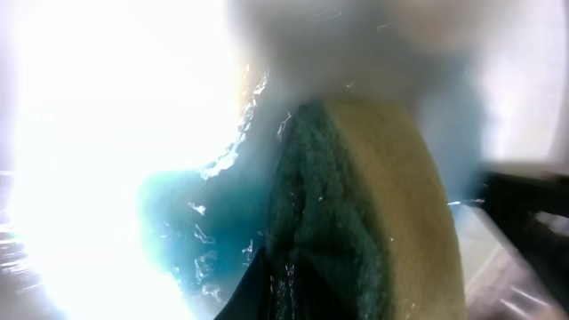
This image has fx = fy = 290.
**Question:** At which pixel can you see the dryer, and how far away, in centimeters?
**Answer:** Dryer not found.

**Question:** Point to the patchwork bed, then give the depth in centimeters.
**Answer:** Not found.

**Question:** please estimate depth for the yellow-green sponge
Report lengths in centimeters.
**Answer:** 7.1

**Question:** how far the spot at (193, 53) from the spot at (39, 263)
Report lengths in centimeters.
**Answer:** 7.2

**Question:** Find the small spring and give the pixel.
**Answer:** Not visible.

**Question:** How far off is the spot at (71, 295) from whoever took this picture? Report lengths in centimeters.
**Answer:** 8.6

